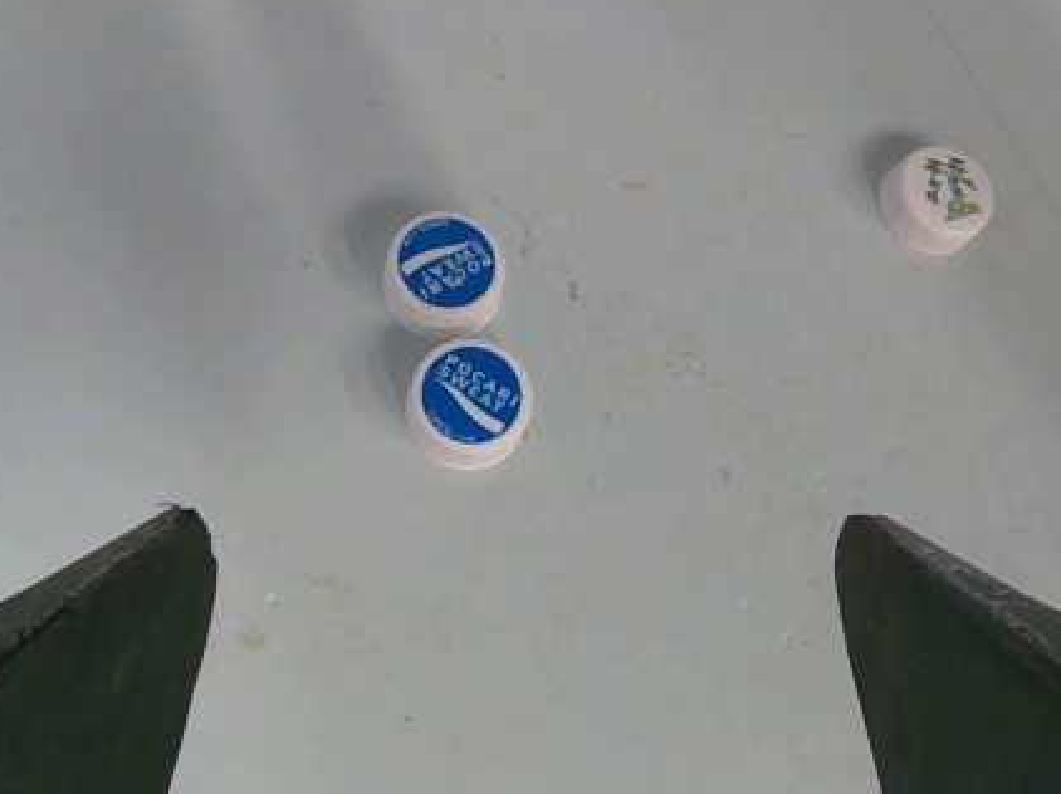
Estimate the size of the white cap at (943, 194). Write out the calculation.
Physical size ≈ 3.1 cm
Endpoints: (898, 232), (977, 166)
Apparent size = sqrt((977 - 898)^2 + (232 - 166)^2) = 103 px
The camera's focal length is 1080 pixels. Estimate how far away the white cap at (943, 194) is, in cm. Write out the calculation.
Depth = focal length * physical size / apparent size = 1080 * 3.1 / 103 = 32.5 cm
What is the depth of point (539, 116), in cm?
30.1
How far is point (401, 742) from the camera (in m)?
0.247
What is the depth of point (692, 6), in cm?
32.0
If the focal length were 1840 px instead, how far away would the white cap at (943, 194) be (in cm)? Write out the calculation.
Depth = focal length * physical size / apparent size = 1840 * 3.1 / 103 = 55.4 cm
